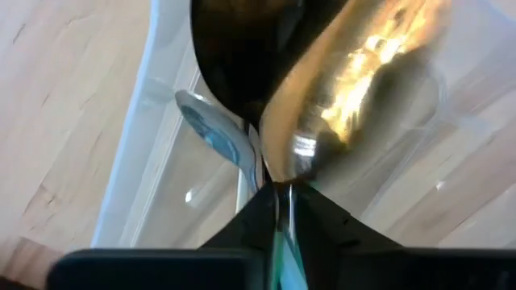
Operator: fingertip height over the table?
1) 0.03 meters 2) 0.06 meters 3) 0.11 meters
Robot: 1
